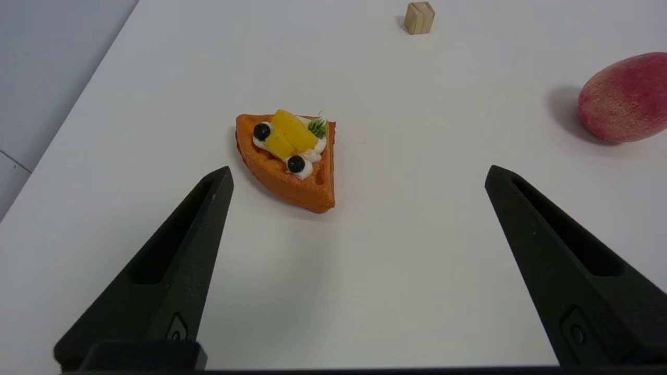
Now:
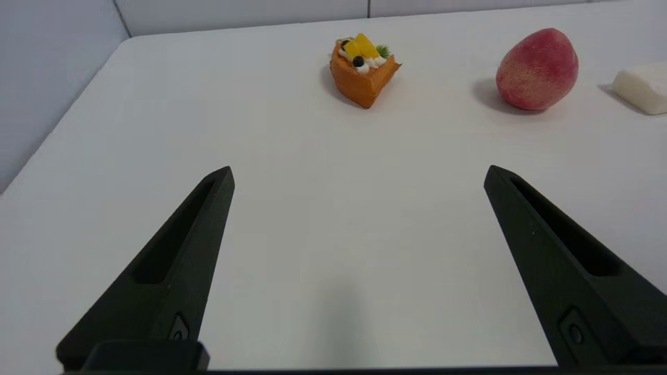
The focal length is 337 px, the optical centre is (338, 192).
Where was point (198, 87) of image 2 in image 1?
[251, 39]
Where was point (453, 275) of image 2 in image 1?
[482, 323]
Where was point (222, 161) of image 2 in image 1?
hidden
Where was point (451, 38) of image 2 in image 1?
[538, 20]
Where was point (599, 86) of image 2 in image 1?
out of view
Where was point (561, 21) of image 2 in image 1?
out of view
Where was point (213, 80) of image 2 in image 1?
[268, 32]
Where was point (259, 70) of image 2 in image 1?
[318, 27]
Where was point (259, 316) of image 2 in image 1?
[295, 328]
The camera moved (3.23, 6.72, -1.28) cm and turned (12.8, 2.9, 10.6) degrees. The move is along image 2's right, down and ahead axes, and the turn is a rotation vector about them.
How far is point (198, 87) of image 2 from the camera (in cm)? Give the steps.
In image 1: (251, 39)
Lens distortion: small
Without the rotation = (251, 39) rotated by (-12.8, -2.9, -10.6) degrees = (220, 139)
Disparity in y = 139 - 87 = 52 px
Pixels from centre = 139 - 192 = -53 px
Depth = (focal length * move down - pixels from centre * move ahead) / disparity = (337 * 6.72 - (-53) * (-1.28)) / 52 = (2264.64 - 67.84) / 52 = 2196.8 / 52 = 42.2 cm
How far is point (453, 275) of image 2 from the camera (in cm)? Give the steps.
In image 1: (482, 323)
Lens distortion: small
Without the rotation = (482, 323) rotated by (-12.8, -2.9, -10.6) degrees = (508, 383)
Disparity in y = 383 - 275 = 108 px
Pixels from centre = 383 - 192 = 191 px
Depth = (focal length * move down - pixels from centre * move ahead) / disparity = (337 * 6.72 - 191 * (-1.28)) / 108 = (2264.64 - (-244.48)) / 108 = 2509.12 / 108 = 23.2 cm
